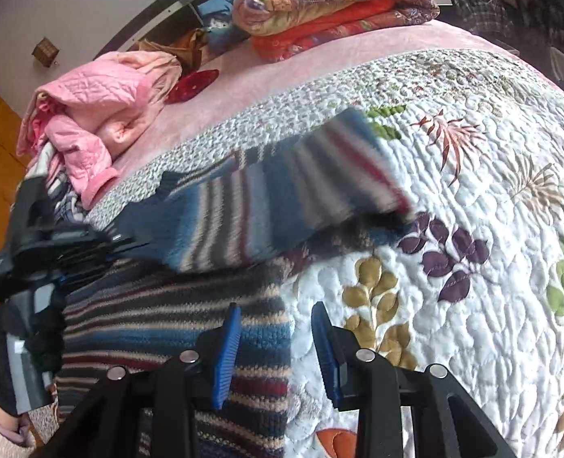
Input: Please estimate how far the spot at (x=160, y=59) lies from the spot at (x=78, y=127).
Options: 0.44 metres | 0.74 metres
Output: 0.44 metres
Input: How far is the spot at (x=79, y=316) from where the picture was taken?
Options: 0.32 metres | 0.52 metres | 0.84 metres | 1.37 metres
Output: 0.32 metres
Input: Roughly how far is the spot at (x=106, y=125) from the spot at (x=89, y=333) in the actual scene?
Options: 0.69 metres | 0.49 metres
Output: 0.69 metres
